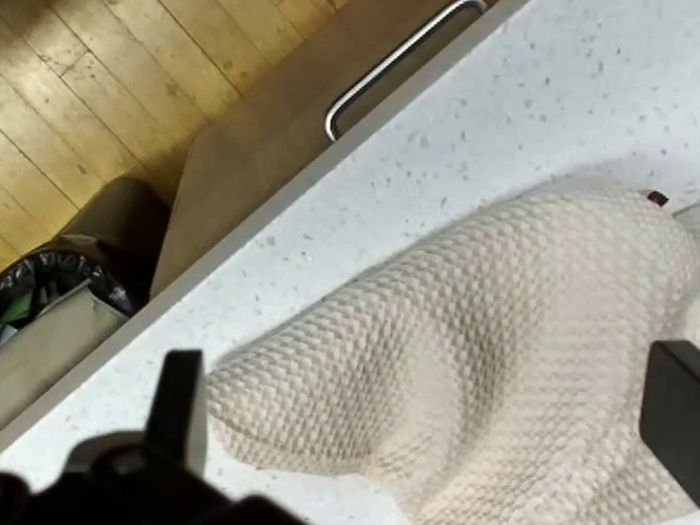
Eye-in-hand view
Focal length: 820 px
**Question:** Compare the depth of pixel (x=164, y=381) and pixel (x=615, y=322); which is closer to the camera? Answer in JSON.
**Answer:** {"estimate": "pixel (x=164, y=381)"}

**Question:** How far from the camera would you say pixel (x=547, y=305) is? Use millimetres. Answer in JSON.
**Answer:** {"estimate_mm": 348}

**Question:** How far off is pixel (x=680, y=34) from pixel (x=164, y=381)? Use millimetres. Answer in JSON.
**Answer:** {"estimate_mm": 262}

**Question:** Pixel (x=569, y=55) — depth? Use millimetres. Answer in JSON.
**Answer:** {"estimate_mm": 320}

